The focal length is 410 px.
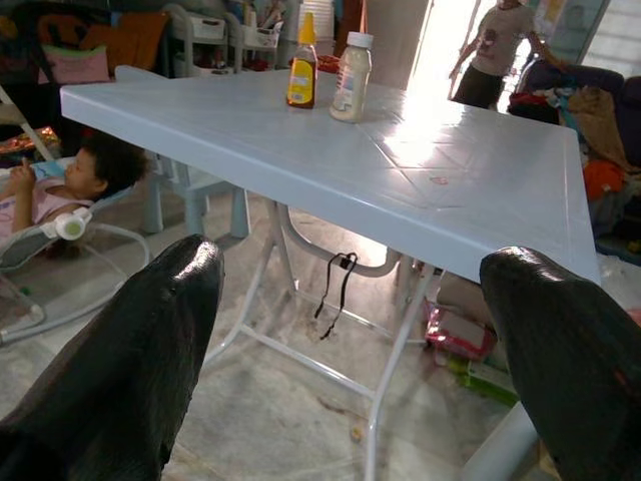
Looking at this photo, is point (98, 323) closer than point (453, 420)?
Yes

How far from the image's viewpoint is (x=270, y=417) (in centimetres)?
98.0

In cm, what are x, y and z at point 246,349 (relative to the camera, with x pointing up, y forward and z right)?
(-31.7, 114.7, -20.8)

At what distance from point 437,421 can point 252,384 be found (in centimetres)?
48.3

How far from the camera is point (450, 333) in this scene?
1.264 metres

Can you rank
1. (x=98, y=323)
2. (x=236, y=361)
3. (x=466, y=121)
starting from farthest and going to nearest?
(x=236, y=361) → (x=466, y=121) → (x=98, y=323)

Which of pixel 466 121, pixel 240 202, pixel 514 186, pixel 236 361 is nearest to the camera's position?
pixel 514 186

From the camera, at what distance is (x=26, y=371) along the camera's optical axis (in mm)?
988

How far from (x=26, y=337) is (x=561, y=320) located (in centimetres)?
131.6

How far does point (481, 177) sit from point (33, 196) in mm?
1149

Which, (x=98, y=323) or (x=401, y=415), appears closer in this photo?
(x=98, y=323)

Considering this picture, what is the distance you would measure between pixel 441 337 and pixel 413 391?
8.15 inches

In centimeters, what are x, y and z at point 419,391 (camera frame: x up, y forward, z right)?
(-42.3, 111.1, 27.0)

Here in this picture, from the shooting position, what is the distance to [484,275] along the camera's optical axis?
10.5cm

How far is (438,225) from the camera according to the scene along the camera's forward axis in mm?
414

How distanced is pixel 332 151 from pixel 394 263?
0.331 metres

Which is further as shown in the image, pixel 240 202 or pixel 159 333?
pixel 240 202

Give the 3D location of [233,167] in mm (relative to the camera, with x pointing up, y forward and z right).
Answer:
(86, 510, -109)

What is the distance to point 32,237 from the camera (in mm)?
1032

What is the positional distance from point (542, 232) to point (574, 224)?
0.064 metres

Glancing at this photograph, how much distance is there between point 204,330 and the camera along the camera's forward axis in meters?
0.089

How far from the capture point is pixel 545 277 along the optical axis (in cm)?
8.1

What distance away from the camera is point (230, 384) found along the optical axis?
1042mm
